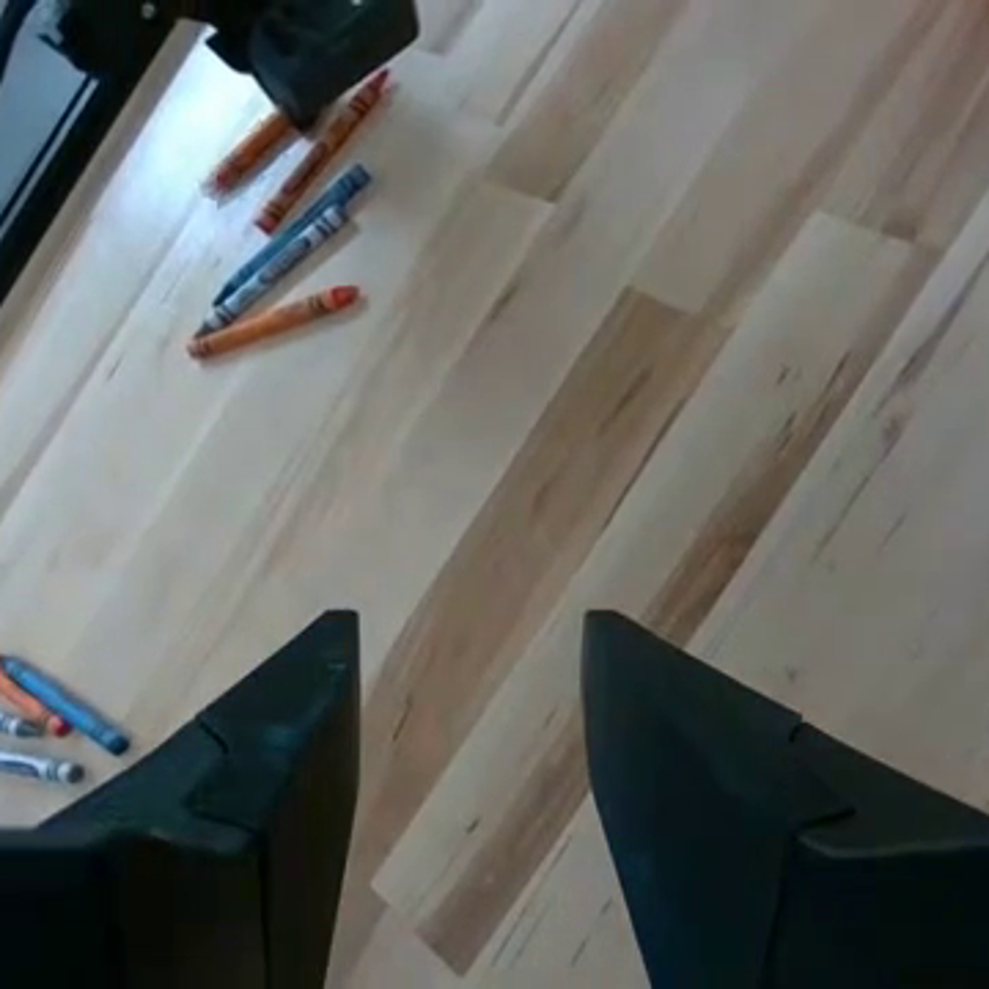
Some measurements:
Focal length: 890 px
After mirroring the image left-to-right, would the orange-red crayon at pixel (333, 300) sit to the left or right of the blue crayon at pixel (83, 718)?
[1] right [2] left
2
Which way do you tap the orange-red crayon at pixel (333, 300), right or left in this view, to open the gap between it and the blue crayon at pixel (83, 718)?
[1] right [2] left
1
